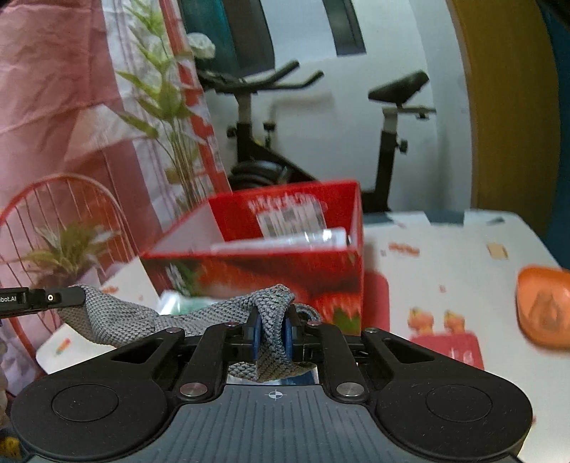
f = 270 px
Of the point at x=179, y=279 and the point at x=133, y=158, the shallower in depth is the point at x=179, y=279.
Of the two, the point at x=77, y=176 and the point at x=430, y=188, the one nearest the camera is the point at x=77, y=176.
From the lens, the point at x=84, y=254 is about 21 in away.
